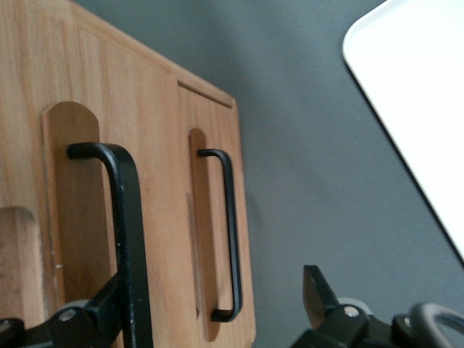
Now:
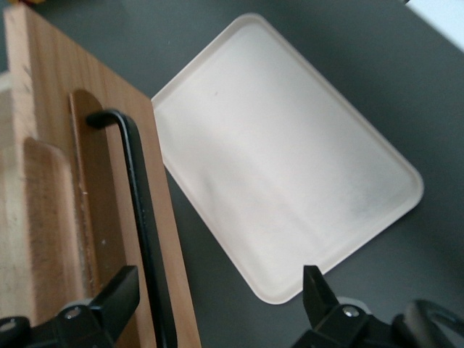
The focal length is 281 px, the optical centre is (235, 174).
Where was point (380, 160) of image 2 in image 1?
out of view
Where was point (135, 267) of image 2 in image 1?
on the gripper
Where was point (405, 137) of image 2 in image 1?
out of view
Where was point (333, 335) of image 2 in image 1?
on the gripper
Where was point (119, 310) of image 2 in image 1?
on the gripper
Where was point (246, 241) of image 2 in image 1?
out of view
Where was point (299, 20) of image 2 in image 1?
out of view
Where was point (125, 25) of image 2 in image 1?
out of view
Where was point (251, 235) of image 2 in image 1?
out of view
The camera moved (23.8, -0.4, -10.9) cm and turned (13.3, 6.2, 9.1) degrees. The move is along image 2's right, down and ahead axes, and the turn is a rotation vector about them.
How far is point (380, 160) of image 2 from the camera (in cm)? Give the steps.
In image 1: out of view, so can't triangulate
Depth ≈ 37.6 cm
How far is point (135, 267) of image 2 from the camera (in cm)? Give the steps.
In image 1: it moves with the camera, so can't triangulate
Depth ≈ 13.7 cm
